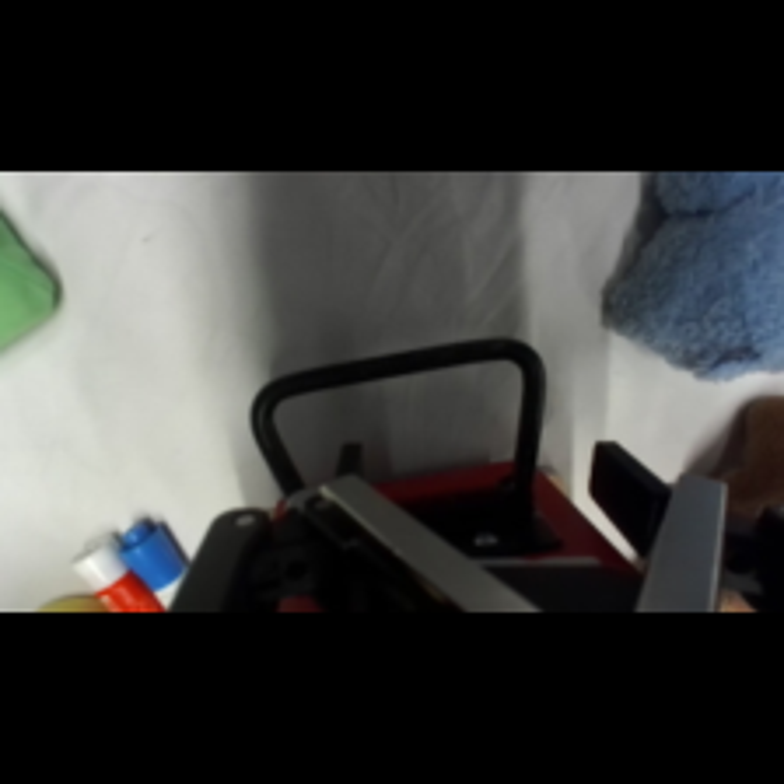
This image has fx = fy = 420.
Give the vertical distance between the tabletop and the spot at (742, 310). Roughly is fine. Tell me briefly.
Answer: Its height is 5 cm.
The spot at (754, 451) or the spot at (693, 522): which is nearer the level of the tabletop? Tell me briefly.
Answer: It's the spot at (754, 451).
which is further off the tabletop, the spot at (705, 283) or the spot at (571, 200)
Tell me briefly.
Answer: It's the spot at (705, 283).
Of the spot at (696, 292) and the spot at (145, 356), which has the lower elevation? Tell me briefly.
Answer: The spot at (145, 356) is lower.
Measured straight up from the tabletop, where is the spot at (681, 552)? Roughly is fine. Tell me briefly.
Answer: Its height is 13 cm.
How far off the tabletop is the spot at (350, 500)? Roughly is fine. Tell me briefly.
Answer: Its height is 10 cm.
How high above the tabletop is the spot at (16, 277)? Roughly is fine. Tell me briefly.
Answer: Its height is 2 cm.
